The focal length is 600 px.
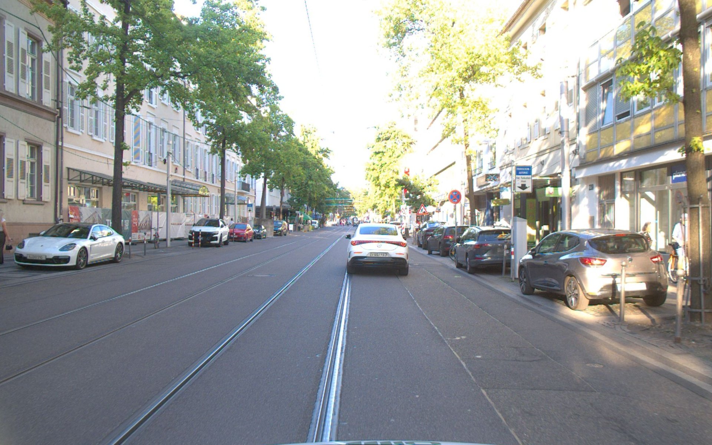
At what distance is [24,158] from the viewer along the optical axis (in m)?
25.4

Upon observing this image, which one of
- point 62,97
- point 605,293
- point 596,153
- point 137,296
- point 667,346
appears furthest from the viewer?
point 62,97

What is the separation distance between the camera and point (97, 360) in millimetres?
6681

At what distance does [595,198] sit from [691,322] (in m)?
14.4

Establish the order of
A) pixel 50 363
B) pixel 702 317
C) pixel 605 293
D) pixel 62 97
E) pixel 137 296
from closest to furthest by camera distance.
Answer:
1. pixel 50 363
2. pixel 702 317
3. pixel 605 293
4. pixel 137 296
5. pixel 62 97

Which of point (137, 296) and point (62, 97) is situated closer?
point (137, 296)

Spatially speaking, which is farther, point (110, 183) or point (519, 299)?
point (110, 183)

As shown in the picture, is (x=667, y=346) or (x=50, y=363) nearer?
(x=50, y=363)

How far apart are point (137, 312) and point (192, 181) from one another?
43.1m

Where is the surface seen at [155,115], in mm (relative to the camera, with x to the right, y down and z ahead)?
(-14454, -6910, 42068)

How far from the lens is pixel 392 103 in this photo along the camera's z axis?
2650 centimetres

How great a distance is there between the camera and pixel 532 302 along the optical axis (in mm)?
12322

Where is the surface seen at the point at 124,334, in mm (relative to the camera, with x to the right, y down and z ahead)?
(-3279, 1520, 8259)

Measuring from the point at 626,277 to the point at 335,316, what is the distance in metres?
4.70

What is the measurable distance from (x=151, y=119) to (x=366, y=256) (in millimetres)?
29756

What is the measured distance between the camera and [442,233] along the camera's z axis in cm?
2916

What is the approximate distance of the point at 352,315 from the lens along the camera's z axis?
9907 mm

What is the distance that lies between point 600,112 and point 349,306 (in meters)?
14.8

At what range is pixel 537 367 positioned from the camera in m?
6.61

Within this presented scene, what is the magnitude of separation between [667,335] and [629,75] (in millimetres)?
3742

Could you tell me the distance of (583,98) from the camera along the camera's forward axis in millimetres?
23013

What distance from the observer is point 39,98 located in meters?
27.0

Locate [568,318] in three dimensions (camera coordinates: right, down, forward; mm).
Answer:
(3501, 1612, 10144)
